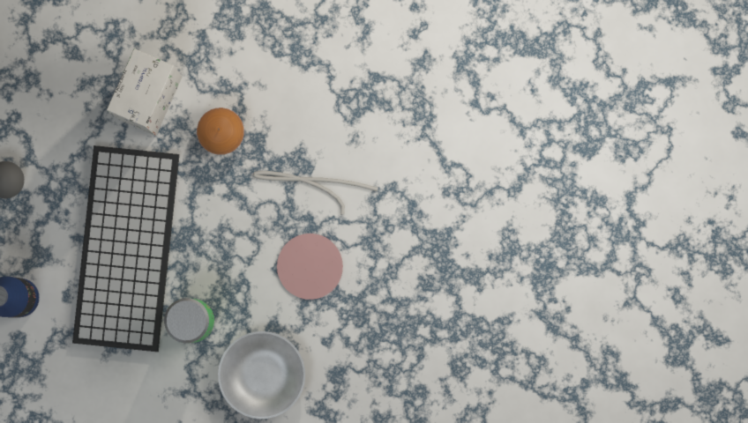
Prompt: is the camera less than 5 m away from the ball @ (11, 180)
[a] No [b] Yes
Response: [b]

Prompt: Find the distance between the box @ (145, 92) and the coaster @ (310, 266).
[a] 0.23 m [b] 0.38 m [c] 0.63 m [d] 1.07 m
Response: [b]

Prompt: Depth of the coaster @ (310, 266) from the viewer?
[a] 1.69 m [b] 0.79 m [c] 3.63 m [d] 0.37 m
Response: [c]

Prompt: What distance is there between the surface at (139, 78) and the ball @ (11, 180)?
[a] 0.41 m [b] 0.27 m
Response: [b]

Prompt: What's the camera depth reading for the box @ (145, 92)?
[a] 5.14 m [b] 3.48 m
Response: [b]

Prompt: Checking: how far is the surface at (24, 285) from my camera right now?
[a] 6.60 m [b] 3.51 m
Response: [b]

